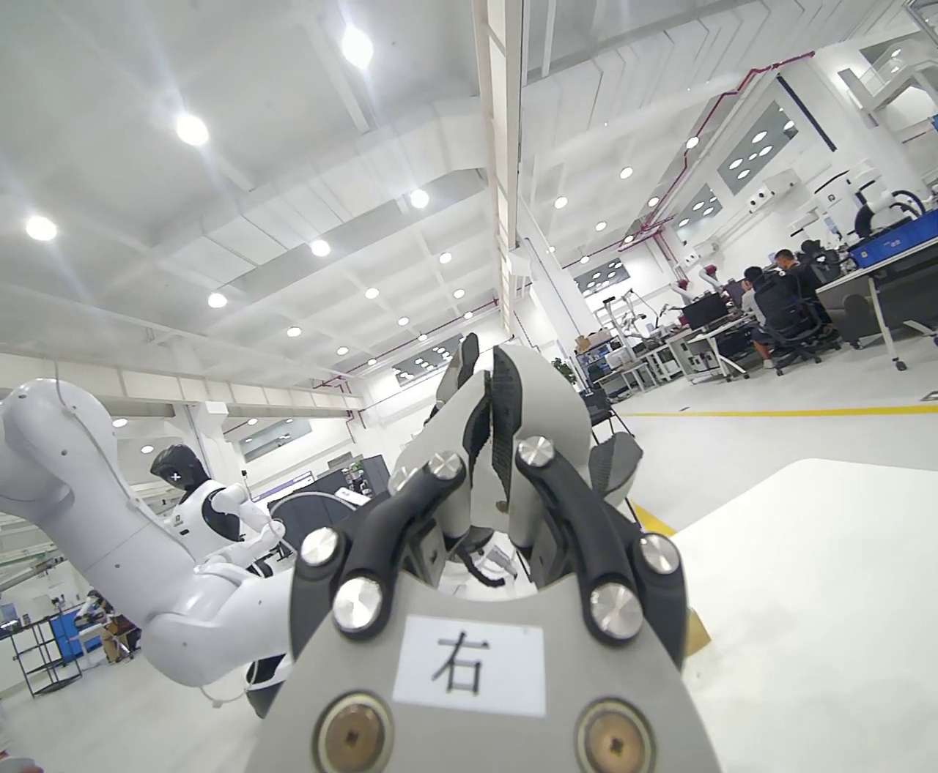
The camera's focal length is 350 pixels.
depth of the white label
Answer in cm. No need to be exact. Depth: 5 cm.
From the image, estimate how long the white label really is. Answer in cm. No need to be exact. Somewhere around 2 cm.
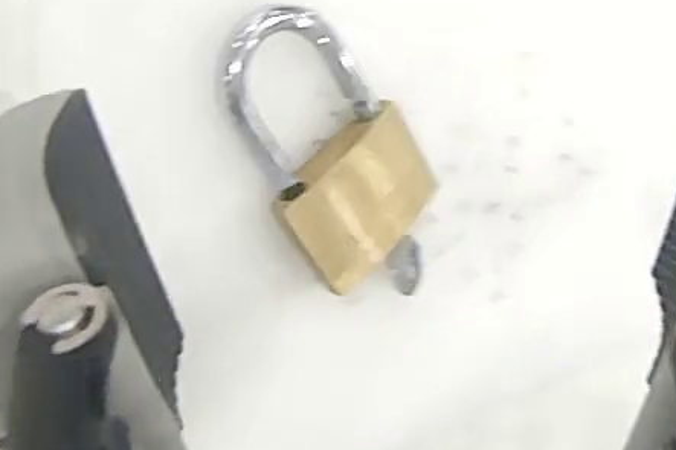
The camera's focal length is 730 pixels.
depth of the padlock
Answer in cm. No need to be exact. Depth: 20 cm.
